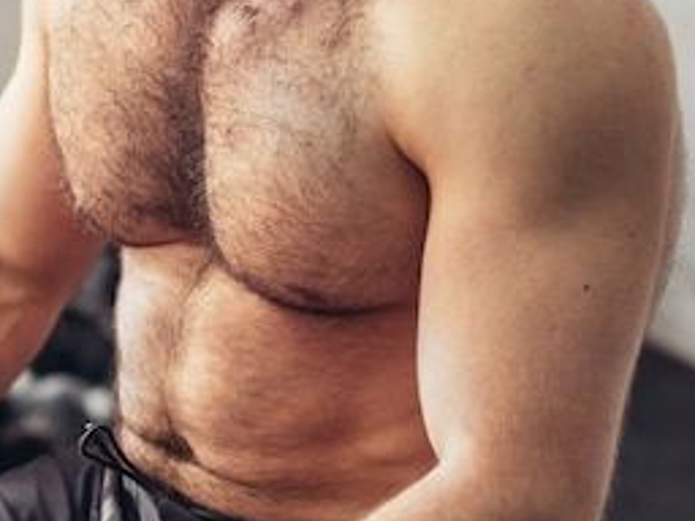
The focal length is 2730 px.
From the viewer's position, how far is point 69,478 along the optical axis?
6.49ft

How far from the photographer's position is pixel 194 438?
1888 mm

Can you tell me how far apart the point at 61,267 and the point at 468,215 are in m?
0.51

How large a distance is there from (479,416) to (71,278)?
54 cm

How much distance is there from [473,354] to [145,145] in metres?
0.37

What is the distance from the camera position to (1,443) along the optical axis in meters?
3.38

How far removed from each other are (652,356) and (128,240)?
83.3 inches

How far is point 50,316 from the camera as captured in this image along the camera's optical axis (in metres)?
2.06

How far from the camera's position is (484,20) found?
1650mm

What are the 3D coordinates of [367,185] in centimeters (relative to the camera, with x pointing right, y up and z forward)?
(1, 5, 171)

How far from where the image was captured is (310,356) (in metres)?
1.81

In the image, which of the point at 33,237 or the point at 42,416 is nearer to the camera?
the point at 33,237

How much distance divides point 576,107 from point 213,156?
31 cm

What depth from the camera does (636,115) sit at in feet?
5.36

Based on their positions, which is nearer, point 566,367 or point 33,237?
point 566,367

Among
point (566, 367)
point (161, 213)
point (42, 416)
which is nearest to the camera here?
point (566, 367)

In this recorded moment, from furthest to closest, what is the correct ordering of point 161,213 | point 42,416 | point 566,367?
point 42,416 → point 161,213 → point 566,367

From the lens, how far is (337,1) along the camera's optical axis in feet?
5.74

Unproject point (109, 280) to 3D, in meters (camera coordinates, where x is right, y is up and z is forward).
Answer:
(-0.31, -0.03, 3.60)

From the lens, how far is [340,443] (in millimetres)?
1827

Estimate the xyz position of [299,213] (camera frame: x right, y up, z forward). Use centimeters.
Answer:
(-3, 3, 175)

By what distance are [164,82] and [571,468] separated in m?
0.44

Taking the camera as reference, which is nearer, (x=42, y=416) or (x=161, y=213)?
(x=161, y=213)
